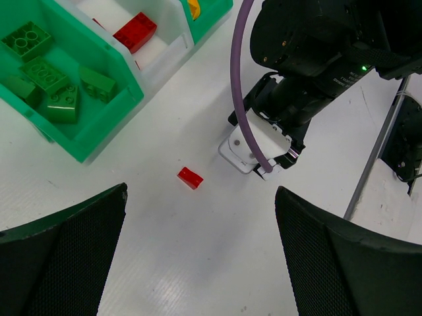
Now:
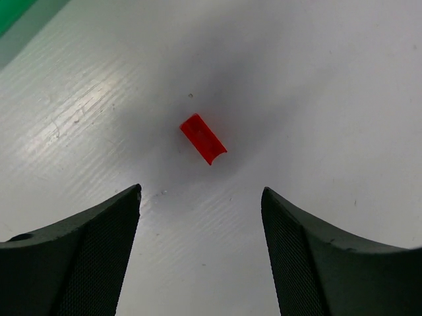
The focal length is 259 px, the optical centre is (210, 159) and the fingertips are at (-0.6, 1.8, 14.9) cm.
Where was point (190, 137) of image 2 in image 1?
[183, 177]
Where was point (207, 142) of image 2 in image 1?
[192, 178]
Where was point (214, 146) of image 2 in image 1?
[196, 178]
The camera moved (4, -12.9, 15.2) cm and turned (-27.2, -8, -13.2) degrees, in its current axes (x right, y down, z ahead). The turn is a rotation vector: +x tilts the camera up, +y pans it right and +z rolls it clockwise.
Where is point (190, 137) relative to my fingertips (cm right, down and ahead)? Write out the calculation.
Same point in image 1: (183, 177)
Lens distortion: small
Corrected for the turn = (183, 177) rotated by (27.2, 8, 13.2) degrees = (230, 46)
Parallax in y = 46 - 137 = -91 px
Pixels from centre = 46 - 159 = -113 px
Depth = (focal length * move down - pixels from centre * move ahead) / parallax = (259 * (-12.9) - (-113) * 15.2) / (-91) = (-3341.1 - (-1717.6)) / (-91) = -1623.5 / (-91) = 17.8 cm
Right of the camera = (x - centre x) * depth / focal length = (190 - 210) * 17.8 / 259 = -1.4 cm
Down from the camera = (y - centre y) * depth / focal length = (137 - 159) * 17.8 / 259 = -1.5 cm
From the fingertips = (right, down, depth) - fingertips = (-1.4, -1.5, 17.8) - (-0.6, 1.8, 14.9) = (-0.8, -3.3, 2.9) cm
If I closed now, would that point be between the fingertips? no
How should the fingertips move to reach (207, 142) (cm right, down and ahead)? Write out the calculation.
Same point in image 1: (192, 178)
Lens distortion: small
Corrected for the turn = (192, 178) rotated by (27.2, 8, 13.2) degrees = (240, 49)
Parallax in y = 49 - 142 = -93 px
Pixels from centre = 49 - 159 = -110 px
Depth = (focal length * move down - pixels from centre * move ahead) / parallax = (259 * (-12.9) - (-110) * 15.2) / (-93) = (-3341.1 - (-1672)) / (-93) = -1669.1 / (-93) = 17.9 cm
Right of the camera = (x - centre x) * depth / focal length = (207 - 210) * 17.9 / 259 = -0.2 cm
Down from the camera = (y - centre y) * depth / focal length = (142 - 159) * 17.9 / 259 = -1.2 cm
From the fingertips = (right, down, depth) - fingertips = (-0.2, -1.2, 17.9) - (-0.6, 1.8, 14.9) = (0.4, -3.0, 3.0) cm
If I closed now, would that point be between the fingertips? no
